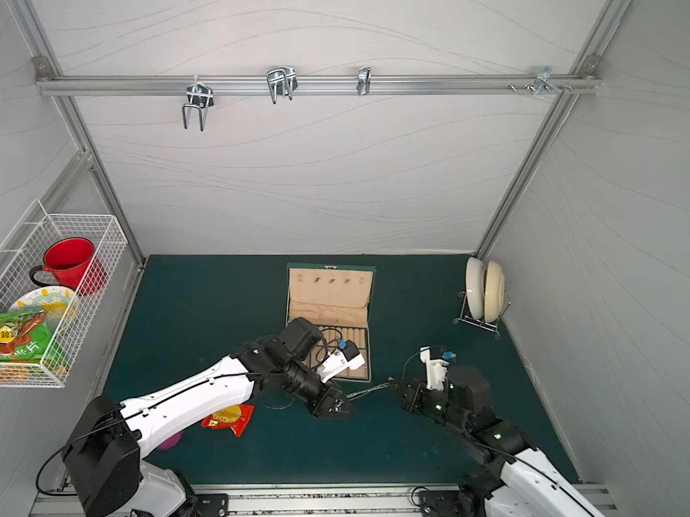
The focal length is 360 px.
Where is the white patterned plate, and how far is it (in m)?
(58, 303), 0.684 m
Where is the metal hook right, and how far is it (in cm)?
(543, 77), 78.0 cm
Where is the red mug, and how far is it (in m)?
(70, 262), 0.671 m
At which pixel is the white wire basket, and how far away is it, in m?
(20, 320), 0.566 m
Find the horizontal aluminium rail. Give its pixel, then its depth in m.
(274, 84), 0.777 m
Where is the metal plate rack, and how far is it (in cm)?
(465, 317), 104.3 cm
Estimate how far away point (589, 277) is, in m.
0.817
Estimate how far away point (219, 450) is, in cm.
84.7
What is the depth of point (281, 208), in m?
1.123
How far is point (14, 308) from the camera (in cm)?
64.3
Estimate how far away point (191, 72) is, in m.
0.811
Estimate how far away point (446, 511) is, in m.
0.750
